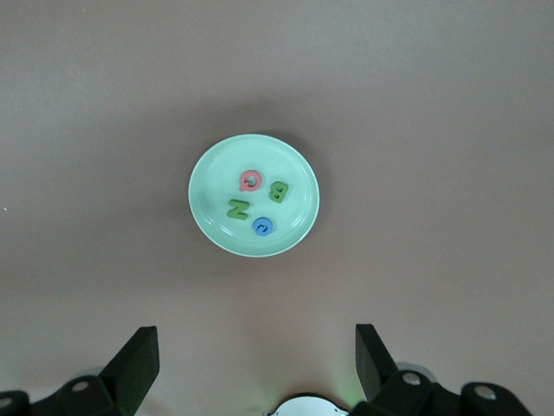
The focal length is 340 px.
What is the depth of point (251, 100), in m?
0.476
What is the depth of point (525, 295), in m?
0.579
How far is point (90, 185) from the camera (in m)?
0.537
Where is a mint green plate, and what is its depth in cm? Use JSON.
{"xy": [220, 182], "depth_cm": 52.3}
